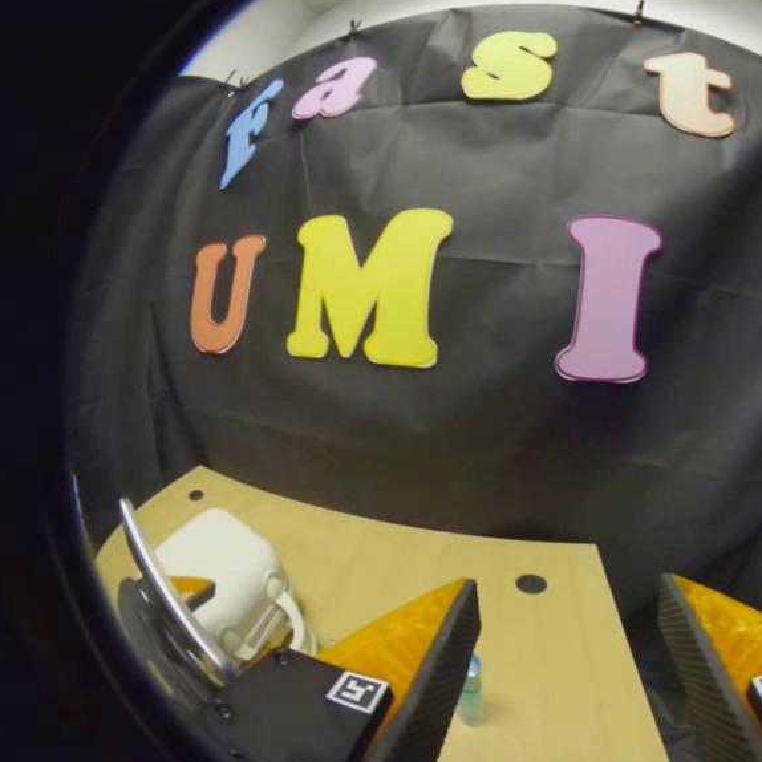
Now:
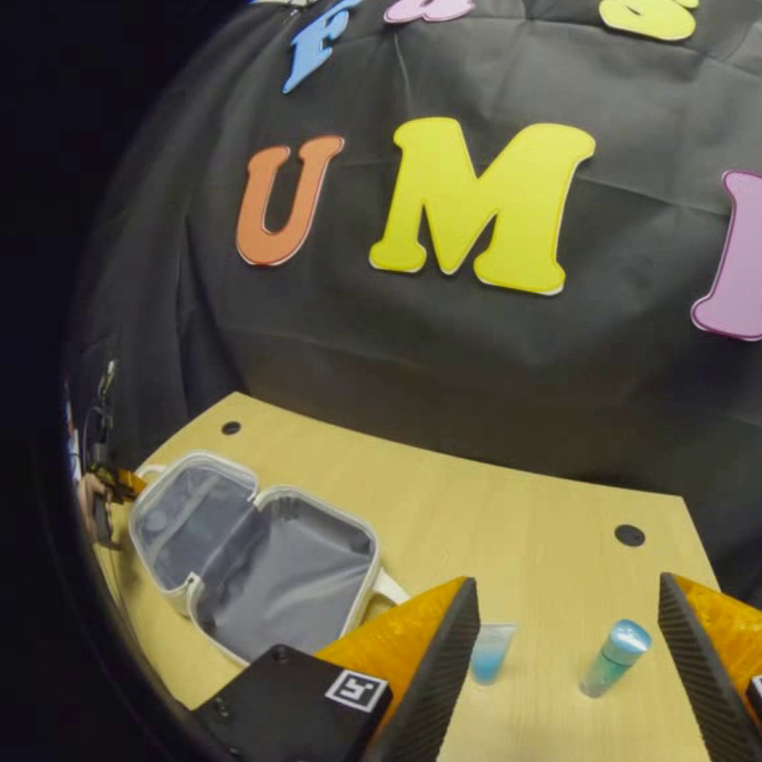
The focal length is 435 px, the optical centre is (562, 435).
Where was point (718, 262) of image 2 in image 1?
[576, 311]
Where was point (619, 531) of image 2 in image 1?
[520, 581]
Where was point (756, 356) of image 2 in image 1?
[643, 396]
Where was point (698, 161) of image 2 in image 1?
[553, 215]
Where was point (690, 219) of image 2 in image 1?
[545, 275]
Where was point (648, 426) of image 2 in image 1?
[547, 478]
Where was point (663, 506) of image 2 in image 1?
[567, 554]
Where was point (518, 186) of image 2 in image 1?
[391, 273]
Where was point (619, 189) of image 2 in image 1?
[478, 259]
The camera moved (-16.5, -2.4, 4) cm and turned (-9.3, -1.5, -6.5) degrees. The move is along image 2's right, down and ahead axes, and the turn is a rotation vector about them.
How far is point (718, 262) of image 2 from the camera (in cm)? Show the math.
Match in image 1: (576, 311)
Lens distortion: too large to triangulate
Depth ≈ 61.7 cm
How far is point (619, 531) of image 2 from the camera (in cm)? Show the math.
Match in image 1: (520, 581)
Lens distortion: too large to triangulate
Depth ≈ 72.6 cm
